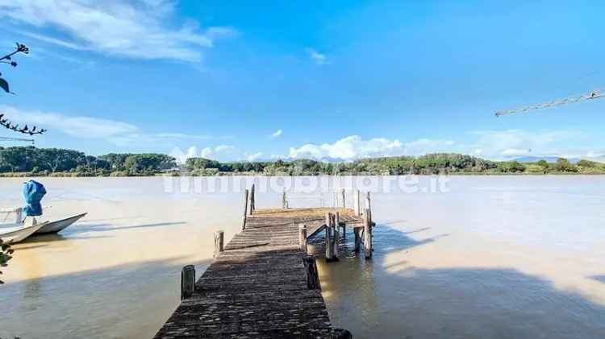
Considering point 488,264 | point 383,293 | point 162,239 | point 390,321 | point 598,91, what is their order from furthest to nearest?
point 598,91 → point 162,239 → point 488,264 → point 383,293 → point 390,321

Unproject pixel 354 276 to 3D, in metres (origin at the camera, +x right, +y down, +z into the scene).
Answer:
(1.68, 3.46, 10.82)

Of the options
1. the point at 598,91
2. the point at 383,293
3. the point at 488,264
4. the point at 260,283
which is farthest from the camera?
the point at 598,91

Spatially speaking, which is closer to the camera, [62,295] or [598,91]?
[62,295]

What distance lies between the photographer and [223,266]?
24.6 ft

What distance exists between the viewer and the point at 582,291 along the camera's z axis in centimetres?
959

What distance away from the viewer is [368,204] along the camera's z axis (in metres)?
13.6

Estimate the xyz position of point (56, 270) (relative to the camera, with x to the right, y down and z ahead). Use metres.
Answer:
(-8.49, 3.51, 11.61)

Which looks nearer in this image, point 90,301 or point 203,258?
point 90,301

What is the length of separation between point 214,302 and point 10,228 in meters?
15.4

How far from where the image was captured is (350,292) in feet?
30.8

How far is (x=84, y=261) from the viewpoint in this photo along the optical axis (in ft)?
42.1

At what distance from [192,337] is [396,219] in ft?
67.5

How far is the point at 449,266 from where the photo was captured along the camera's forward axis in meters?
12.0

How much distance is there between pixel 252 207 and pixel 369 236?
6.37 meters

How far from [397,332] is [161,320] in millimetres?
5254

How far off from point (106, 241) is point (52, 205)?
19.8m

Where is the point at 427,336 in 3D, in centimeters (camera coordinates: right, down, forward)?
(259, 347, 698)

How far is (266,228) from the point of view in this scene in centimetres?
1245

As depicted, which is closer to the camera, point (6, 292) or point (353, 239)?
point (6, 292)

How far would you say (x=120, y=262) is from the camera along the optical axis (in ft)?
41.8

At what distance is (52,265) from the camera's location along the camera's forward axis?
12250 mm

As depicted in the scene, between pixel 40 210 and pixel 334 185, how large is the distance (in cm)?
4449
